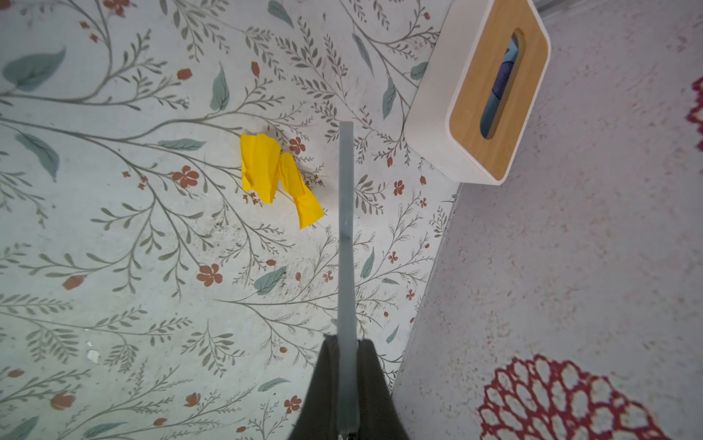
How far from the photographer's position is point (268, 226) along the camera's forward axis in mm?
222

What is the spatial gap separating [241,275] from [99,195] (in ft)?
0.355

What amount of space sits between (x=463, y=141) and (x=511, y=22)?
131 mm

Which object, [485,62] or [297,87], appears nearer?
[297,87]

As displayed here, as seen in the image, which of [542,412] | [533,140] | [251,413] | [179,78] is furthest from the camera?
[533,140]

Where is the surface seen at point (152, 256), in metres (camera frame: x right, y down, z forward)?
(-0.147, 0.029, 0.183)

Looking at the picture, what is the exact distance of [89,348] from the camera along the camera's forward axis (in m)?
0.173

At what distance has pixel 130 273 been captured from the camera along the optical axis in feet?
0.585

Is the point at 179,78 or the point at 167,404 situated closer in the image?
the point at 179,78

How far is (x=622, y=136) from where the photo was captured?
276 millimetres

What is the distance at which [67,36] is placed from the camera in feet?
0.483

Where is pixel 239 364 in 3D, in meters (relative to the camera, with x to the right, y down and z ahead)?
(-0.102, 0.130, 0.227)

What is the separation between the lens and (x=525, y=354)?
0.946ft

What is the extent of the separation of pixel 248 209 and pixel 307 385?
0.191m

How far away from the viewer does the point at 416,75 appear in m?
0.279

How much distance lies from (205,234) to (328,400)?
17.6cm

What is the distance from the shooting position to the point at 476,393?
0.315 metres

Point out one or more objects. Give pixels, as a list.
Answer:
- thin grey strip (346,228)
